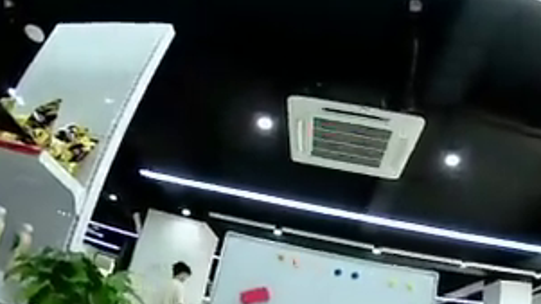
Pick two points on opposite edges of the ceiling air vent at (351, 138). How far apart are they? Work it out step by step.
Actual size ≈ 94.1 cm
Edge pixels: (289, 127), (413, 149)
Apparent size = √((413 − 289)² + (149 − 127)²) = 126 px
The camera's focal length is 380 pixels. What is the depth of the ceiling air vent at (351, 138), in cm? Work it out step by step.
Distance from the camera = focal length × actual size ÷ apparent size = 380 × 94.1 ÷ 126 = 283.8 cm
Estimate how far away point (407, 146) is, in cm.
274.5
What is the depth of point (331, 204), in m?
4.964
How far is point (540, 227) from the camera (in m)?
4.546
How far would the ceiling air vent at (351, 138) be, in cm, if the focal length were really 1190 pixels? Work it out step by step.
Distance from the camera = focal length × actual size ÷ apparent size = 1190 × 94.1 ÷ 126 = 888.7 cm
